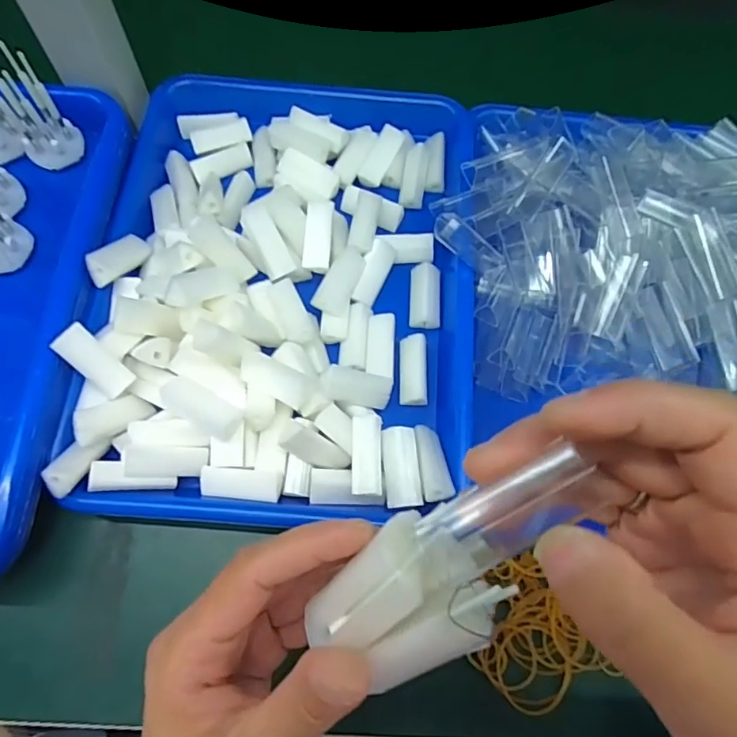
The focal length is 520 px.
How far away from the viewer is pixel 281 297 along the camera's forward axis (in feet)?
1.104

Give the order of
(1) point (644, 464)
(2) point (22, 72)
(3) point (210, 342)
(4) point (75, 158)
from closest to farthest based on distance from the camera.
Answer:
1. (1) point (644, 464)
2. (3) point (210, 342)
3. (2) point (22, 72)
4. (4) point (75, 158)

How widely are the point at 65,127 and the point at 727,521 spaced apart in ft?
1.432

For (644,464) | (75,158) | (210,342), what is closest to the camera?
(644,464)

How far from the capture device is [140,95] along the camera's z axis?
40.9 centimetres

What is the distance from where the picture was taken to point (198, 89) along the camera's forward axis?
40.2 centimetres

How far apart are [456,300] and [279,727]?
260 mm

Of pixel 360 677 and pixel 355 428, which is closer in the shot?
pixel 360 677

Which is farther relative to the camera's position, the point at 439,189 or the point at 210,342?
the point at 439,189

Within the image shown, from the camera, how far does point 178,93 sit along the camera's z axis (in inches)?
15.67

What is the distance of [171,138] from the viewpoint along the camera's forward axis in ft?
1.339

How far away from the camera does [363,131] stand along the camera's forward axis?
0.396 m

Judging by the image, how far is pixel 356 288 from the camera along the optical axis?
1.170 ft

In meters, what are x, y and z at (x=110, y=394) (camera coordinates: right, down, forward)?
(-0.153, 0.015, 0.310)

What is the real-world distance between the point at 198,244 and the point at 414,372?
160mm

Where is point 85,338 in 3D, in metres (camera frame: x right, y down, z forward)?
(-0.163, -0.017, 0.302)

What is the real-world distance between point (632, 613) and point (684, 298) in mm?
263

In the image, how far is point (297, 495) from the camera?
1.003 feet

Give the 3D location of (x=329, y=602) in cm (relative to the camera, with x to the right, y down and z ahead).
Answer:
(-1.4, 8.1, 18.0)

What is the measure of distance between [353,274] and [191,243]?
0.105 m

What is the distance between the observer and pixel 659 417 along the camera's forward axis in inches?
4.90

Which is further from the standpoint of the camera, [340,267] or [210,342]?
[340,267]

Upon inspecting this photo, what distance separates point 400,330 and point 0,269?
265 millimetres
